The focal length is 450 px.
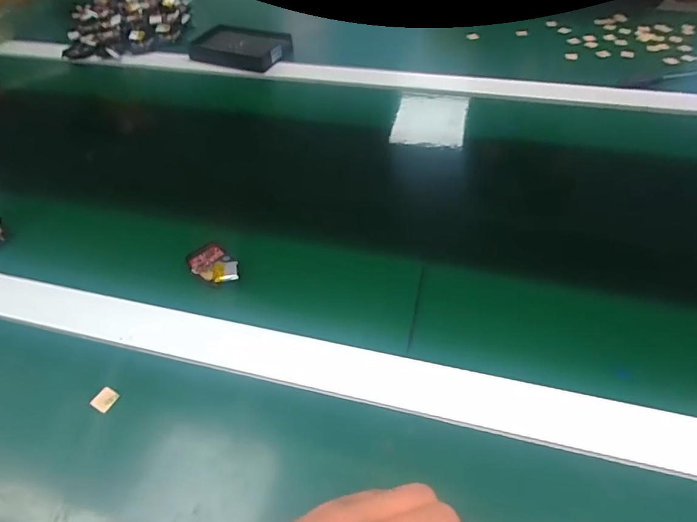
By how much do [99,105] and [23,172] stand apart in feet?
0.774

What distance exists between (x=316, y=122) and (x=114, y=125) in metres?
0.548

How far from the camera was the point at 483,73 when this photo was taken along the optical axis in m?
0.742

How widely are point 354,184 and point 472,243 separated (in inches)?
12.17

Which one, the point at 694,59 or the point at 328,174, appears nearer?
the point at 694,59

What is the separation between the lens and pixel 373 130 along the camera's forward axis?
1.052m

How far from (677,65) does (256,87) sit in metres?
0.714

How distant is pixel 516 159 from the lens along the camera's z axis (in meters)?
0.905

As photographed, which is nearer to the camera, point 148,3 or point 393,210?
point 148,3

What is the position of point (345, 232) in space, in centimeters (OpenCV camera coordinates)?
(-0.8, -7.2, 111.7)

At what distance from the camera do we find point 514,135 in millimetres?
880

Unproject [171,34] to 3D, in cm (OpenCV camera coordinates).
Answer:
(-28.9, -37.1, 73.1)

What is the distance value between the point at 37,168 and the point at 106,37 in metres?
0.466

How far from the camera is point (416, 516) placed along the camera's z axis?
0.211 meters

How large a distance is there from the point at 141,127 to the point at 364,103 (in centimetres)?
63.3

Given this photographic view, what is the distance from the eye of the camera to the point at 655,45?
2.199 feet

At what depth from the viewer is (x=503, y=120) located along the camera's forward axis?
2.865ft

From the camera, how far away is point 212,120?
936mm

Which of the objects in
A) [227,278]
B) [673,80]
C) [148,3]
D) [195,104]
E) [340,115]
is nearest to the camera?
[227,278]

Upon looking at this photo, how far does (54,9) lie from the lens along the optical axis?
3.317ft

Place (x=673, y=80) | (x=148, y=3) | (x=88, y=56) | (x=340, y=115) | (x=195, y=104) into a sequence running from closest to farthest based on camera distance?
(x=673, y=80) < (x=88, y=56) < (x=148, y=3) < (x=195, y=104) < (x=340, y=115)

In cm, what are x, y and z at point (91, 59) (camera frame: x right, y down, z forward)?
(-39.8, -31.3, 69.3)

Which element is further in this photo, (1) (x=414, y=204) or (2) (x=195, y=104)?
(1) (x=414, y=204)
